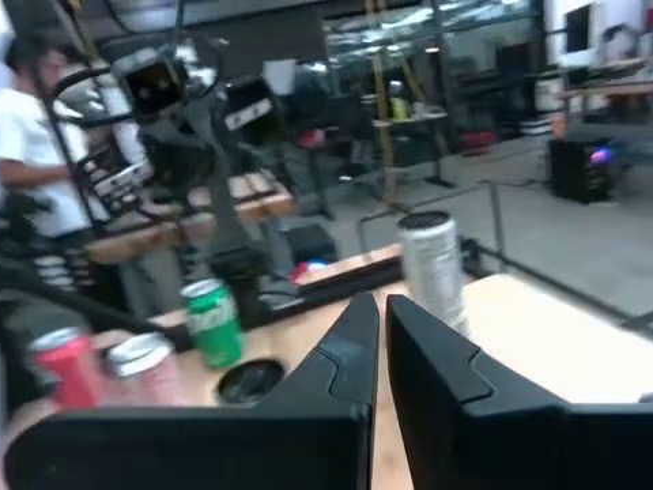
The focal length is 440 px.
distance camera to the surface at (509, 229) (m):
2.473
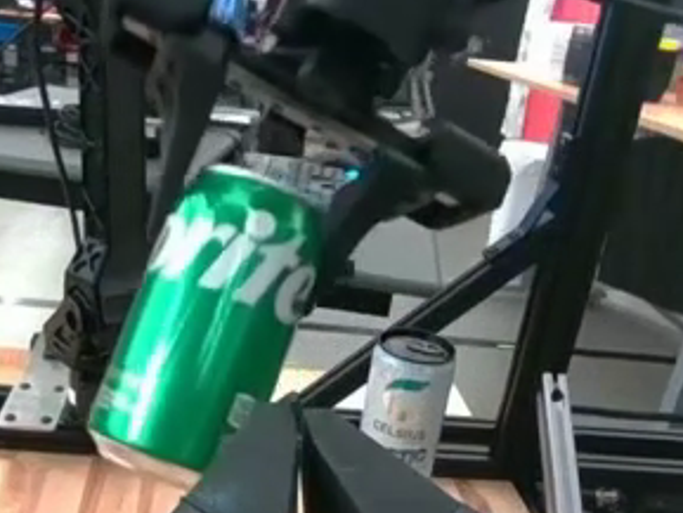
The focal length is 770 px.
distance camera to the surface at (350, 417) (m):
0.691
